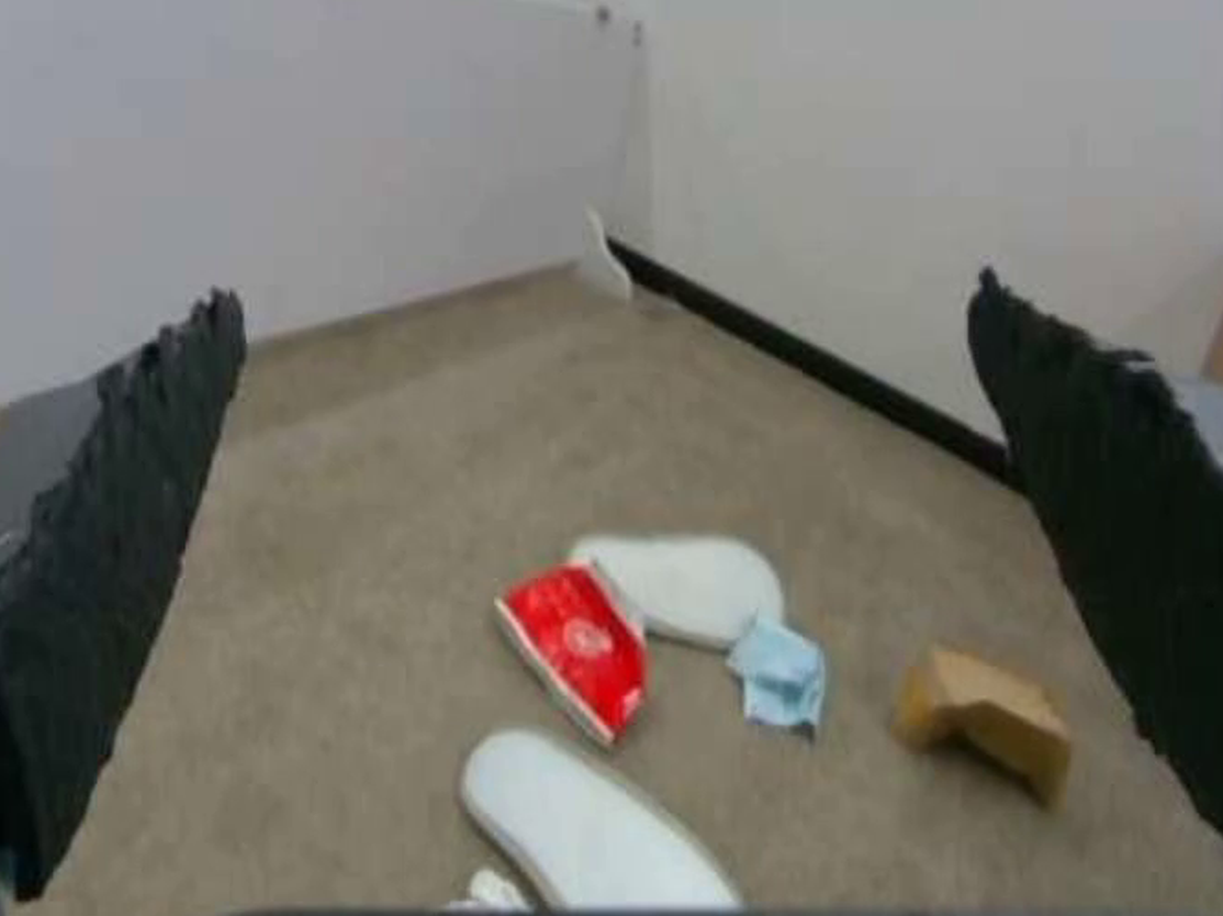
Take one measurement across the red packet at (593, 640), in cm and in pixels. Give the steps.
True size: about 10.4 cm
Edge pixels: (543, 680), (633, 610)
Size in pixels = sqrt((633 - 543)^2 + (680 - 610)^2) = 114 px
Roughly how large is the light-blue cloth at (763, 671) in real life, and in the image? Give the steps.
True size: about 10.2 cm
Edge pixels: (728, 664), (825, 684)
Size in pixels = sqrt((825 - 728)^2 + (684 - 664)^2) = 99 px
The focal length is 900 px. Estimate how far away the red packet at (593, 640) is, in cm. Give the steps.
Depth = focal length * true size / size in pixels = 900 * 10.4 / 114 = 82.1 cm
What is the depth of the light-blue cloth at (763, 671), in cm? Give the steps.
Depth = focal length * true size / size in pixels = 900 * 10.2 / 99 = 92.7 cm
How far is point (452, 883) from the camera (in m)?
0.661
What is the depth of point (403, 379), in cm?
129.3
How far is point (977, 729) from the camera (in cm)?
90.1
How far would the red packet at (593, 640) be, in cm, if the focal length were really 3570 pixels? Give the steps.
Depth = focal length * true size / size in pixels = 3570 * 10.4 / 114 = 325.7 cm
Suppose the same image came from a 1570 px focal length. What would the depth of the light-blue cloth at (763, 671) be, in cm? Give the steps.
Depth = focal length * true size / size in pixels = 1570 * 10.2 / 99 = 161.8 cm
